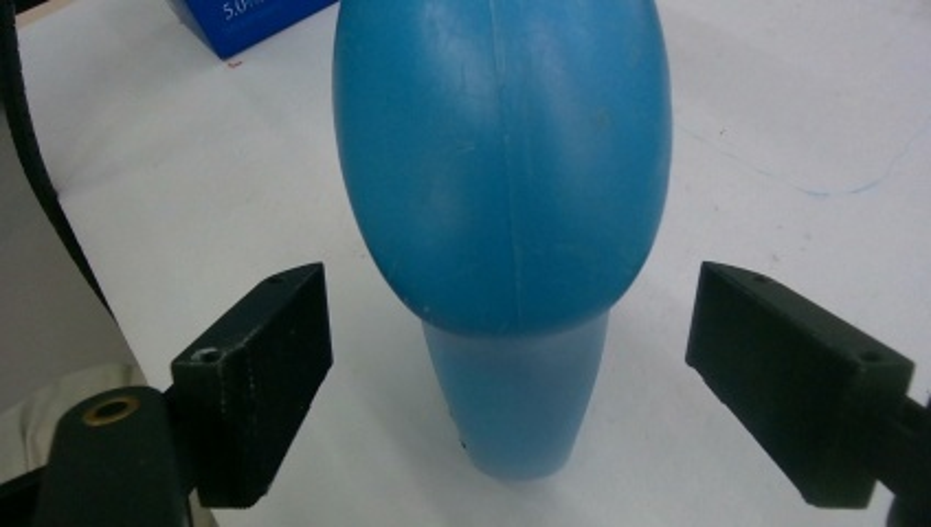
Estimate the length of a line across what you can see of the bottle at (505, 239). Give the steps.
Actual size ≈ 4.1 cm
Opposite edges: (363, 239), (653, 239)
Size in the image = 653 − 363 = 290 px
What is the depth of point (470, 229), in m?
0.06
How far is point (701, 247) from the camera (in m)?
0.23
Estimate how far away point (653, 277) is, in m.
0.22
